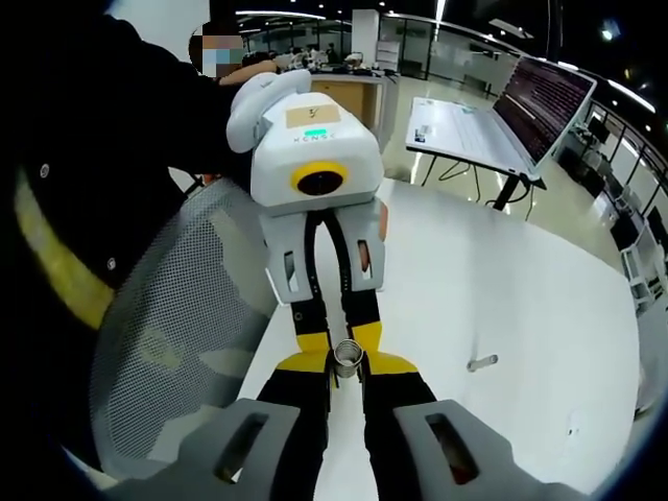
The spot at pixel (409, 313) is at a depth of 29 cm.
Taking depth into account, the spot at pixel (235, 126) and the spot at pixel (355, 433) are 31 cm apart.
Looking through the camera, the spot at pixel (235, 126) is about 9 cm away.
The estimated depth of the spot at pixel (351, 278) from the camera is 14 cm.
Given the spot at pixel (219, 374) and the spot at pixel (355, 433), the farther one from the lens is the spot at pixel (219, 374).
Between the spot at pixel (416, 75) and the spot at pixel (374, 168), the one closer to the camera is the spot at pixel (374, 168).
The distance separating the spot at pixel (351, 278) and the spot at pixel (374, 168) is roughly 7 cm.
